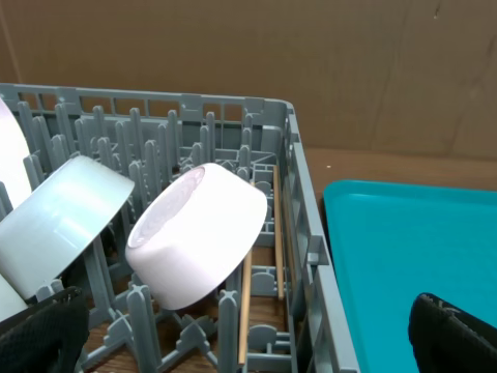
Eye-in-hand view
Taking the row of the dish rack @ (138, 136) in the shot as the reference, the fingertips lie below it.
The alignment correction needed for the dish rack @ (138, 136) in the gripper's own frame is 16.6 cm left and 7.8 cm down.
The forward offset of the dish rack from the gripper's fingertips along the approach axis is 40.6 cm.
